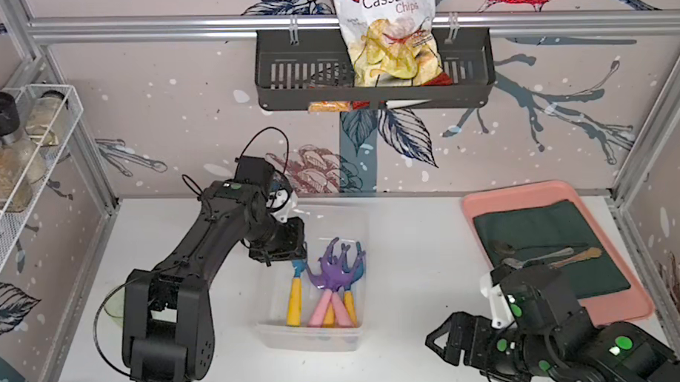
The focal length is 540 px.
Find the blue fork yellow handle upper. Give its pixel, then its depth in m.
(351, 278), 1.052 m
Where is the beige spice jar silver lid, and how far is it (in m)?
(1, 169), 0.730 m
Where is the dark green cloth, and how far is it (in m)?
(555, 235), 1.151 m
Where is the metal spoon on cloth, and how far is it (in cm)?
(510, 262), 108.9 cm
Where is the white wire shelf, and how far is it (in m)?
(4, 175), 0.735 m
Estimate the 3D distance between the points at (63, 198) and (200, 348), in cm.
67.4
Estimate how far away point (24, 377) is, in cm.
96.0
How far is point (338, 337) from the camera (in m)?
0.98
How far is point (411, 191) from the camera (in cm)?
127.3
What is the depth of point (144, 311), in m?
0.61
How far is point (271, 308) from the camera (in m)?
1.04
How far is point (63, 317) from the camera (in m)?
1.09
